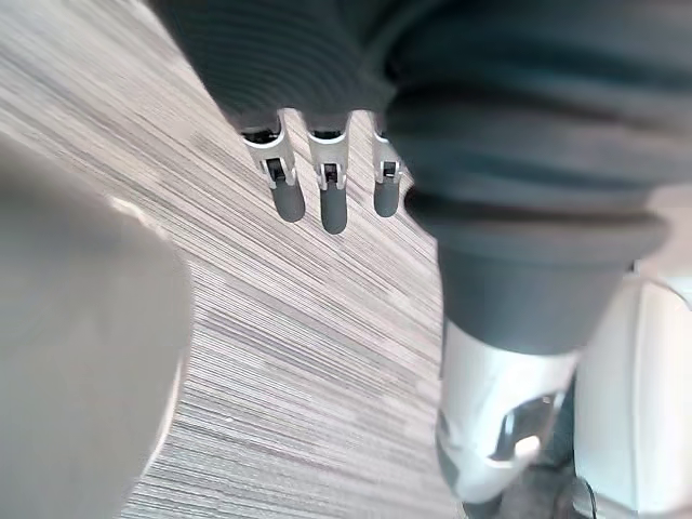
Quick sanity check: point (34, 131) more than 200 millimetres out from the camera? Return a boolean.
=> True
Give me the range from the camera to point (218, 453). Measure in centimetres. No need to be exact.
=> Roughly 50 centimetres
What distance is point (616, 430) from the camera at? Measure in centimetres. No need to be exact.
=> Roughly 80 centimetres
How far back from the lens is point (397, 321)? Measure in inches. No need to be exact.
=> Roughly 30 inches
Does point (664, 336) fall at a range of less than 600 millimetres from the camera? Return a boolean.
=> False
